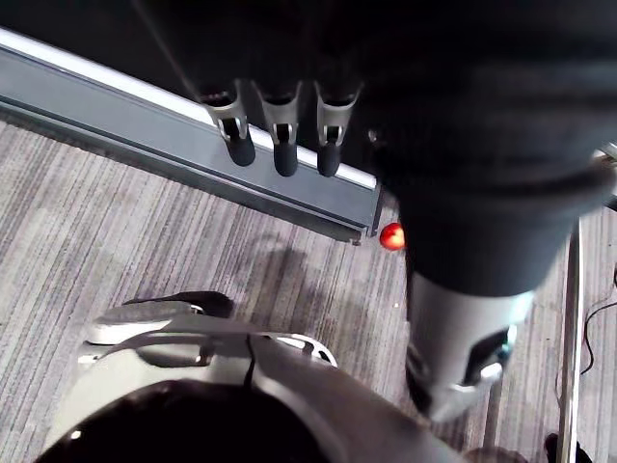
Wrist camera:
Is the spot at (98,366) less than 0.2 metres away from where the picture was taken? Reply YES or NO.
YES
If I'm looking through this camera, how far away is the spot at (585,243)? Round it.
79 centimetres
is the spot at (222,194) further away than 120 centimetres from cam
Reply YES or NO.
NO
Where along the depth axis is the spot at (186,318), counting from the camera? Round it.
26 centimetres
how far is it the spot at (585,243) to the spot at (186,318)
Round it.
99 centimetres
